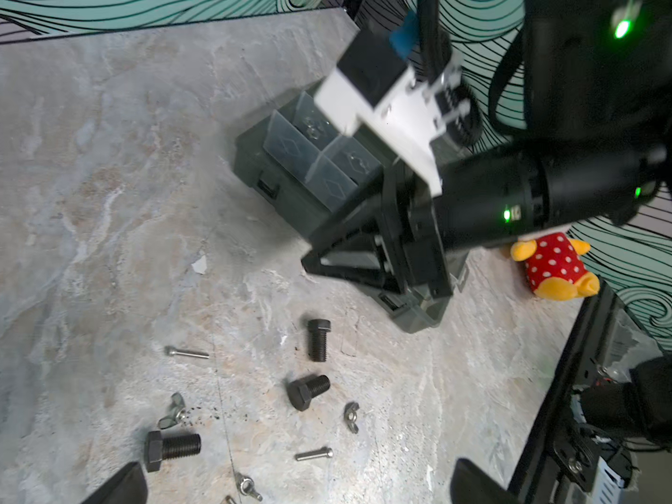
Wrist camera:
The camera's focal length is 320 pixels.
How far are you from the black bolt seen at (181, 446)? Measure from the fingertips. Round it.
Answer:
About 0.19 m.
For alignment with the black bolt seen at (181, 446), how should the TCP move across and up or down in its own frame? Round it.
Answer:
Left by 0.09 m and down by 0.13 m.
